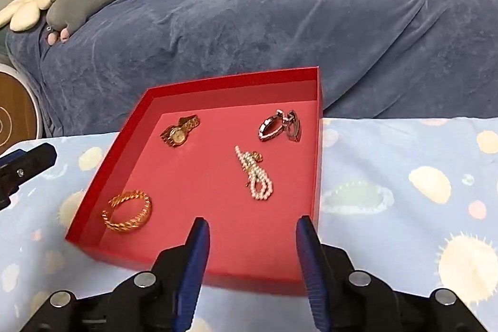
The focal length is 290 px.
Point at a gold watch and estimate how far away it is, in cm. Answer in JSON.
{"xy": [180, 130], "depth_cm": 36.6}
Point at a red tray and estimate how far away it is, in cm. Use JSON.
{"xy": [231, 274], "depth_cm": 18.9}
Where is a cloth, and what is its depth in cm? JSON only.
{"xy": [489, 219], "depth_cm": 20.0}
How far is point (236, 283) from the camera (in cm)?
20.4
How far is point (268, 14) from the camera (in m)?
0.687
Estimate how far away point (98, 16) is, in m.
0.964
